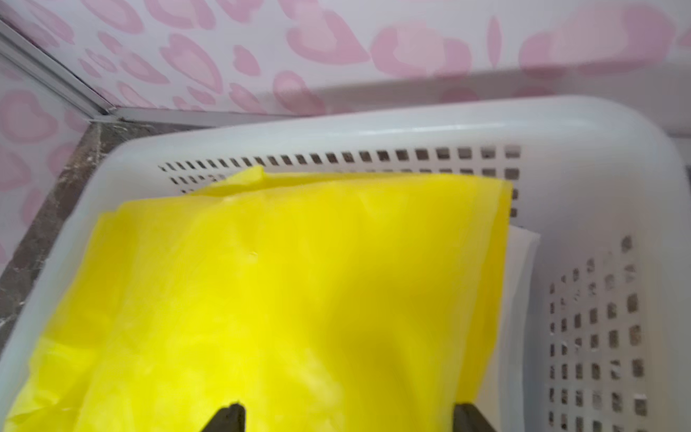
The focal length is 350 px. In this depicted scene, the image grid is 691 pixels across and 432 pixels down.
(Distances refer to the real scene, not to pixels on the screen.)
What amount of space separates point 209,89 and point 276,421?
383mm

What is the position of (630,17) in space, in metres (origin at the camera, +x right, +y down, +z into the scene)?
(0.153, -0.099, 0.197)

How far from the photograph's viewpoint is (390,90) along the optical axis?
12.05 inches

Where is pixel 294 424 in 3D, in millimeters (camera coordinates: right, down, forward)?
(-17, 67, 120)

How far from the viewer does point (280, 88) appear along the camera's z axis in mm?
360

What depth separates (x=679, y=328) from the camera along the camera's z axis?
0.107 m

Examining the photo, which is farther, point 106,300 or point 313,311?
point 106,300

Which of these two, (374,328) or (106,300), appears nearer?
(374,328)

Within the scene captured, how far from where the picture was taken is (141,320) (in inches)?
6.58

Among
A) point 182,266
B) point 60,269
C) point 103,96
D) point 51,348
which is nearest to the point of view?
point 182,266

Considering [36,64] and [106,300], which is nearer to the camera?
[106,300]

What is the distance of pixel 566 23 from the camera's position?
211 millimetres

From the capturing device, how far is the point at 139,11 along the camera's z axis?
1.118 ft

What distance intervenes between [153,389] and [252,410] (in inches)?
2.04

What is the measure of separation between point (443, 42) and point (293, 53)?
130 millimetres

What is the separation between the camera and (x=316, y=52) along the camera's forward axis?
30.1 cm

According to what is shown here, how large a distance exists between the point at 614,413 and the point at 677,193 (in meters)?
0.075

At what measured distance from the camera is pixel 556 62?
0.765 ft

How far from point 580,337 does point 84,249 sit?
309mm

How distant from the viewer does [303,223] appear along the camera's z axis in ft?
0.514

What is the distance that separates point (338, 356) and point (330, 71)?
0.825 feet

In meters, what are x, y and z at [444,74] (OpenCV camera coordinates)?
(0.075, -0.099, 0.273)

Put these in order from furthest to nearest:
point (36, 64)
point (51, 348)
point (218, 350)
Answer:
point (36, 64) > point (51, 348) > point (218, 350)
